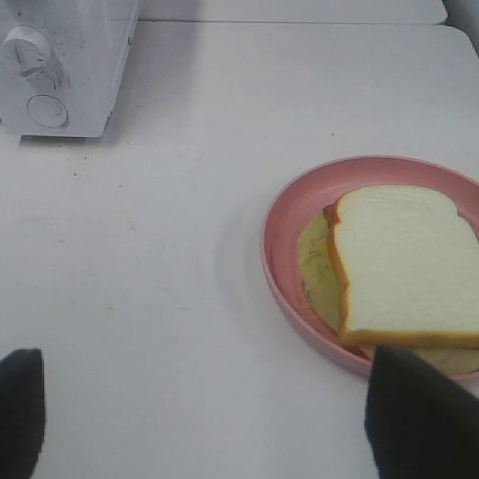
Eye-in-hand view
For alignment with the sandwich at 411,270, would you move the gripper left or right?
Right.

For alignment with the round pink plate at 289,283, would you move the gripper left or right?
Right.

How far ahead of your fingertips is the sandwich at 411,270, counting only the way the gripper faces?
~23.7 centimetres.

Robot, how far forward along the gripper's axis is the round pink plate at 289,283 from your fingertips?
~27.6 centimetres.

